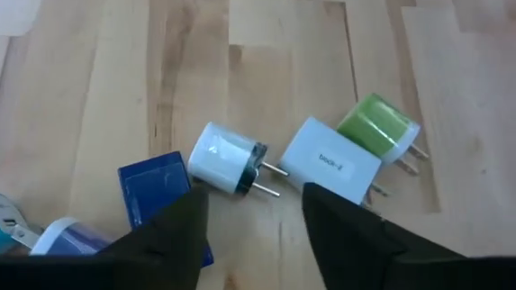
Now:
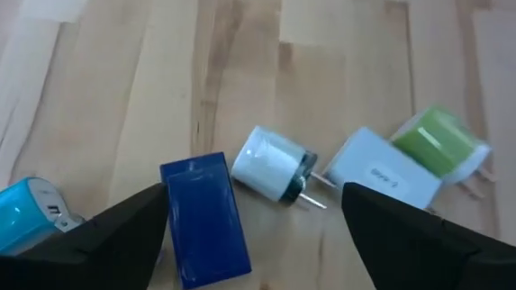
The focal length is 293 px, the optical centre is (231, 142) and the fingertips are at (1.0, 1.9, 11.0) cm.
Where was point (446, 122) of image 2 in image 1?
[383, 106]
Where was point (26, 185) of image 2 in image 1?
out of view
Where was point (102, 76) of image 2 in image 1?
[55, 87]
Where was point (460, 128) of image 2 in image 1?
[394, 111]
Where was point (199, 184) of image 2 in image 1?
[157, 183]
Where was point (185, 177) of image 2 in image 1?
[143, 178]
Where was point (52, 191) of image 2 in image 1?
[8, 204]
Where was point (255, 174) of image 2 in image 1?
[210, 168]
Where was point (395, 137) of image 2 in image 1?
[340, 124]
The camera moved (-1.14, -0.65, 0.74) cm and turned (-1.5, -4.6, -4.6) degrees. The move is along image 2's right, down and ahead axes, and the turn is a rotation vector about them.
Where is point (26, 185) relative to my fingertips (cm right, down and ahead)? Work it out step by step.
In image 1: out of view, so can't triangulate
Estimated depth ≈ 13.7 cm
Right of the camera = (x - centre x) · depth / focal length = (26 - 231) · 13.7 / 293 = -9.6 cm
Down from the camera = (y - centre y) · depth / focal length = (185 - 142) · 13.7 / 293 = 2.0 cm
Offset = (right, down, depth) - fingertips = (-9.6, 2.0, 13.7) - (1.0, 1.9, 11.0) = (-10.6, 0.1, 2.7) cm
Would closing now pinch that exact spot? no
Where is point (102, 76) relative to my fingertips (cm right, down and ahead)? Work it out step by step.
In image 1: (55, 87)
Lens distortion: small, but the parallax is too slight for a reliable depth
Estimated depth ≈ 18.3 cm
Right of the camera = (x - centre x) · depth / focal length = (102 - 231) · 18.3 / 293 = -8.1 cm
Down from the camera = (y - centre y) · depth / focal length = (76 - 142) · 18.3 / 293 = -4.1 cm
Offset = (right, down, depth) - fingertips = (-8.1, -4.1, 18.3) - (1.0, 1.9, 11.0) = (-9.1, -6.0, 7.3) cm
Would closing now pinch that exact spot? no
